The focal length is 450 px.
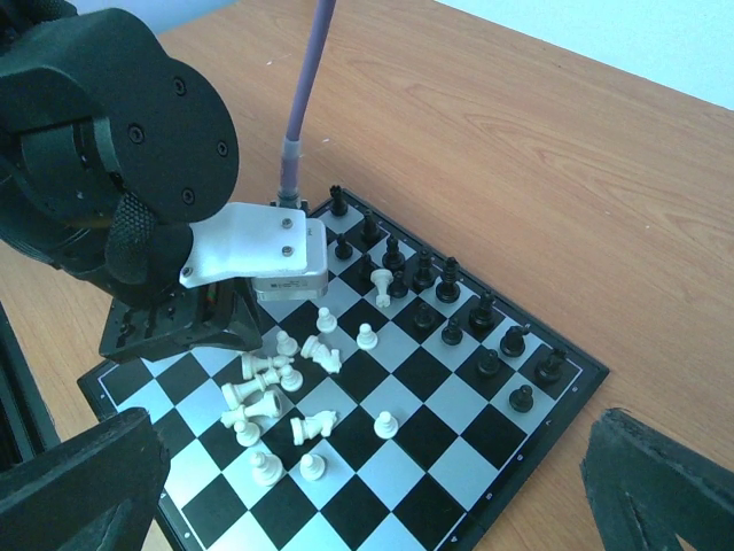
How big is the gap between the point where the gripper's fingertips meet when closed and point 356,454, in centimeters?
21.6

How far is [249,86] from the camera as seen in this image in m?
0.603

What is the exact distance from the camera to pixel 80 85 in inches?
5.03

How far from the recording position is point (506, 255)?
0.400 m

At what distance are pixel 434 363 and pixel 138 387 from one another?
22.2cm

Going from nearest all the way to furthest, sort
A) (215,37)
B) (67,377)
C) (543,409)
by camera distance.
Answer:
(543,409)
(67,377)
(215,37)

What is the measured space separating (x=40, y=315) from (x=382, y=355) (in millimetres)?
317

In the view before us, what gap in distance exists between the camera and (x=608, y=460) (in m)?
0.084

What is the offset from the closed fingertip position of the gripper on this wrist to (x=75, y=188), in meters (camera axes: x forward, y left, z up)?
(0.057, 0.101, 0.063)

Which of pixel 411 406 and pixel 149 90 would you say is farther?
pixel 411 406

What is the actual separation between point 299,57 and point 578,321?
0.519 m

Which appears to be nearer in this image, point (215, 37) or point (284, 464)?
point (284, 464)

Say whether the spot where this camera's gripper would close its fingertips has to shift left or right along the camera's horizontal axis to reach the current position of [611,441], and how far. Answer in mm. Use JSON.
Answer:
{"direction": "right", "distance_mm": 44}

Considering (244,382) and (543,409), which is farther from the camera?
(244,382)

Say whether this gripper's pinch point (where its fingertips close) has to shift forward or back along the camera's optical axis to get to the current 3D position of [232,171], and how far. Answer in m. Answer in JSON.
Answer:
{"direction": "forward", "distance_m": 0.085}

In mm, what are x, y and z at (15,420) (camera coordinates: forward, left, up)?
(346, 274, -114)

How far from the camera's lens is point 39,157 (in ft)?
0.497

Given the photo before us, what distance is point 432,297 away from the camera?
36.2 centimetres

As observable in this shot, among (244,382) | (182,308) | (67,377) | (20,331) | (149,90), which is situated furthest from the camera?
(20,331)

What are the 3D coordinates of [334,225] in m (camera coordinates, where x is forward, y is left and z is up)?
(0.417, 0.031, 0.045)

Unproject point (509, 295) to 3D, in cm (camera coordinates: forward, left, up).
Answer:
(37.5, -11.9, -1.7)

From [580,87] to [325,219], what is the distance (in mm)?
362

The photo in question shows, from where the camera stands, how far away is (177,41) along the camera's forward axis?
70.1 cm

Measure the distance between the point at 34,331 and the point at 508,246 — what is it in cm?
42.9

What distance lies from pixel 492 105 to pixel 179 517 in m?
0.511

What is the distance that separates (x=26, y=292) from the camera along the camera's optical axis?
1.382 ft

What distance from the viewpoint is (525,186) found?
0.448m
